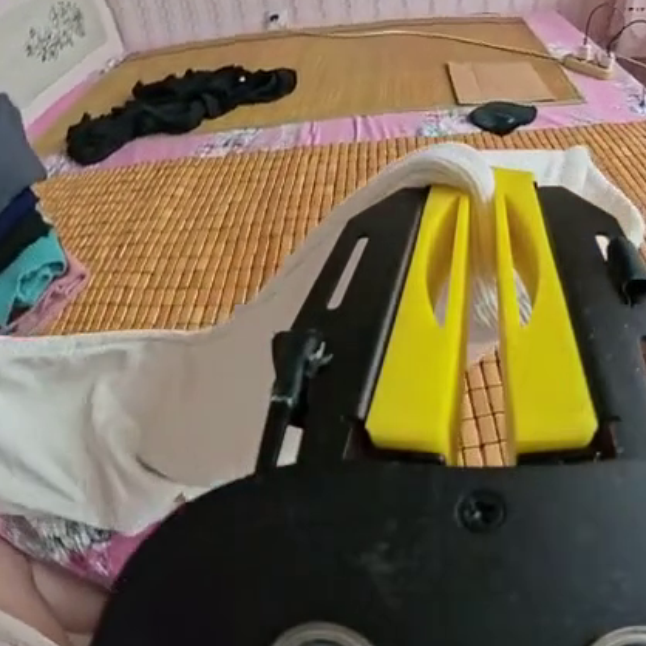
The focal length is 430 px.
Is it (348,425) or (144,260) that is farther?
(144,260)

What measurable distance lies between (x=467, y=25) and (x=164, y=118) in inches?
49.11

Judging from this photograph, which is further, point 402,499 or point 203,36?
point 203,36

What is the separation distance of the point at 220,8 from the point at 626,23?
189.0 cm

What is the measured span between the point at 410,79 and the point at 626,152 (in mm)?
726

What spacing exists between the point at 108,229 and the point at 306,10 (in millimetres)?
1388

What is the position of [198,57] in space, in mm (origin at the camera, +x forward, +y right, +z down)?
(1637, -607, -1041)

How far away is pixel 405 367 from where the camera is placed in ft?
0.246

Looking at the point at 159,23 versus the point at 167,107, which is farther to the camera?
the point at 159,23

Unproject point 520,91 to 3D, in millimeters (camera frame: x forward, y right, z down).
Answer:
(1036, 551, -660)

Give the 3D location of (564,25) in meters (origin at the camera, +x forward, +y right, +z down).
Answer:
(1.274, 0.941, -1.197)

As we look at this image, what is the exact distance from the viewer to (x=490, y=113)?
0.976 m

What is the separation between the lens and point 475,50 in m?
1.260

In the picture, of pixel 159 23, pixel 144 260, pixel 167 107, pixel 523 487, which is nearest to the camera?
pixel 523 487

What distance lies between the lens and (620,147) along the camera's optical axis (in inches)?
31.96

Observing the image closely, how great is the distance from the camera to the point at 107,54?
1.767 m

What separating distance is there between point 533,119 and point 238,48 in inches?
51.73

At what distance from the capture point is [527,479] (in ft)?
0.174

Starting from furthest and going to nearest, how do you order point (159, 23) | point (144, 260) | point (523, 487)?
point (159, 23) > point (144, 260) > point (523, 487)

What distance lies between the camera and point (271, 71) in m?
1.280

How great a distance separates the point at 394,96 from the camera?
114.5 cm

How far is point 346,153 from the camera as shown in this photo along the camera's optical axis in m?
1.019

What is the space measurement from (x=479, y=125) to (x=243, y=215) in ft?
2.064
